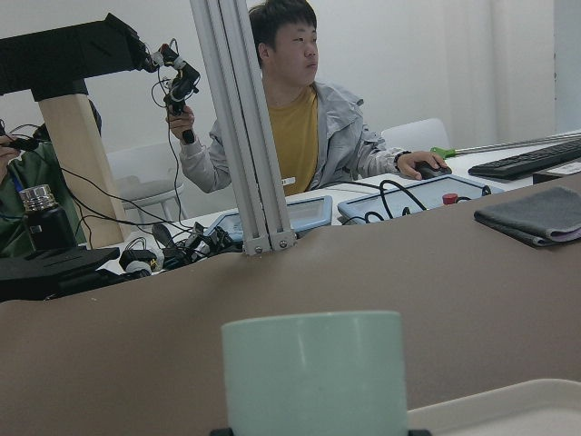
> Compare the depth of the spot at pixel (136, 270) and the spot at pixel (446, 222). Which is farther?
Measured from the camera, the farther of the spot at pixel (136, 270) and the spot at pixel (446, 222) is the spot at pixel (136, 270).
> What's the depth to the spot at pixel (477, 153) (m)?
The range from the camera to the spot at pixel (477, 153) is 1.343 metres.
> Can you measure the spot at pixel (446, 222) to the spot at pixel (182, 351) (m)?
The spot at pixel (446, 222) and the spot at pixel (182, 351) sit about 0.361 metres from each other.
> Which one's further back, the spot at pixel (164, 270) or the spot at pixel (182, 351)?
For the spot at pixel (164, 270) versus the spot at pixel (182, 351), the deeper object is the spot at pixel (164, 270).
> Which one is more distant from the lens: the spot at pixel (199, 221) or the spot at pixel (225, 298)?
Of the spot at pixel (199, 221) and the spot at pixel (225, 298), the one sitting further away is the spot at pixel (199, 221).
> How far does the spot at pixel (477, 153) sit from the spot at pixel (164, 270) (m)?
A straight line from the spot at pixel (164, 270) to the spot at pixel (477, 153) would be 1.049 metres long.
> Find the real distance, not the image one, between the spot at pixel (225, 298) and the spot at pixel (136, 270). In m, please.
The actual distance between the spot at pixel (225, 298) and the spot at pixel (136, 270) is close to 0.295 metres.
